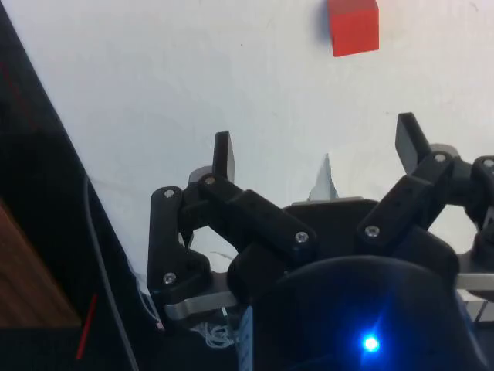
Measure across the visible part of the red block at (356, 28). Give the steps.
Actual size ≈ 5.0 cm
Endpoints: (330, 28), (378, 28)
Size in pixels = 378 - 330 = 48 px
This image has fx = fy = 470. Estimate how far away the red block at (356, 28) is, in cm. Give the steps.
Depth = focal length × actual size / size in pixels = 470 × 5.0 / 48 = 49.0 cm
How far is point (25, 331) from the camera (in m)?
1.168
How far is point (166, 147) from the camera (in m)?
0.688
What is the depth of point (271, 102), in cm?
62.5
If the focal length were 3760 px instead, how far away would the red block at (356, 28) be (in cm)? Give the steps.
Depth = focal length × actual size / size in pixels = 3760 × 5.0 / 48 = 391.7 cm
